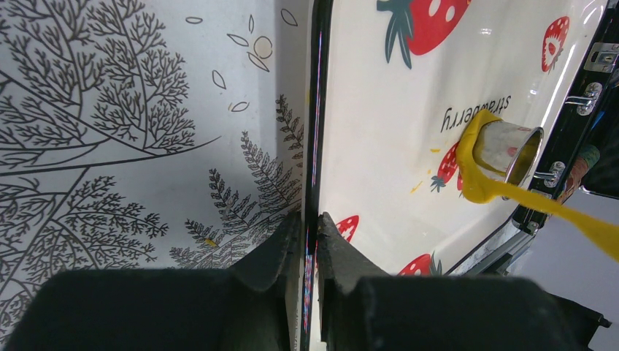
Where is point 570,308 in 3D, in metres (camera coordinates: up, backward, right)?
(-0.172, -0.412, 0.345)

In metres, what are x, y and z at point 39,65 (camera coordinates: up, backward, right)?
(0.026, -0.072, -0.063)

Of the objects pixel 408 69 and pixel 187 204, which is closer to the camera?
pixel 187 204

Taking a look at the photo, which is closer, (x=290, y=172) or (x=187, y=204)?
(x=187, y=204)

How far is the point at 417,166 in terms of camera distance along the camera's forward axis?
204 millimetres

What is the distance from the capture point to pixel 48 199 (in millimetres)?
84

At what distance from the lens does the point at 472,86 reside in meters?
0.212

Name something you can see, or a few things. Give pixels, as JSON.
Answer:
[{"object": "strip", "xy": [577, 219]}, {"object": "ring", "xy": [477, 187]}]

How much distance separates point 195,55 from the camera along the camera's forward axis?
0.093m

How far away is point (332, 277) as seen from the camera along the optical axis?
0.241 ft

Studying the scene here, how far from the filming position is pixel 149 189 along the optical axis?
0.100m

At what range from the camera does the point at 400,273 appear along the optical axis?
0.852 feet

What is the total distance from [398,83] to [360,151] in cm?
3.8

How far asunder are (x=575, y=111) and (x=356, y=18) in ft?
1.243

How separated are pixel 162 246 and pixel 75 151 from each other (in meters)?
0.043

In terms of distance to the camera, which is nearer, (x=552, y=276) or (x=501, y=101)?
(x=501, y=101)

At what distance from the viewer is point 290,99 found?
12.1 cm

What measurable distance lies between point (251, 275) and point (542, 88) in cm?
35.8
